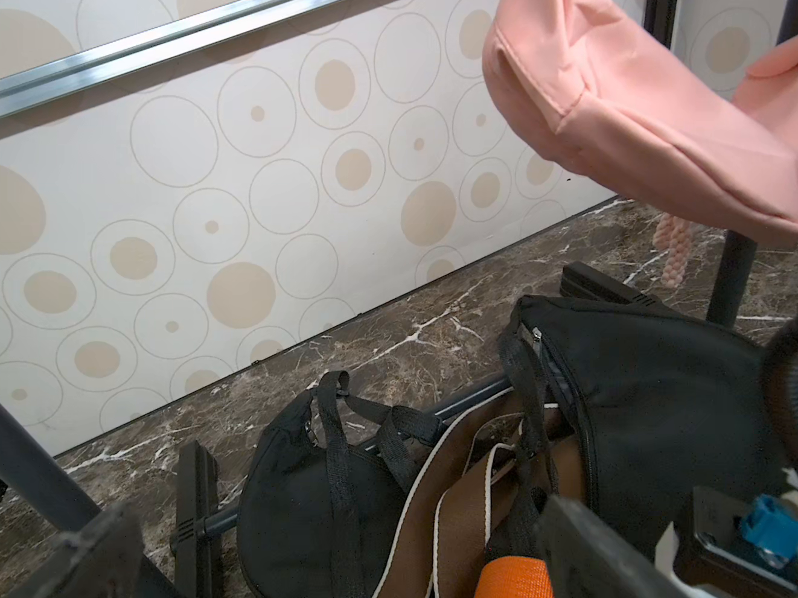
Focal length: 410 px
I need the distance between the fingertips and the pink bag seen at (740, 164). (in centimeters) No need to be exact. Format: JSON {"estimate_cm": 25}
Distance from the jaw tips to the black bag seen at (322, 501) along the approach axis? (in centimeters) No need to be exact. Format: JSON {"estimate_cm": 20}
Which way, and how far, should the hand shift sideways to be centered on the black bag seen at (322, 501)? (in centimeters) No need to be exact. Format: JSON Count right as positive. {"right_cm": -2}
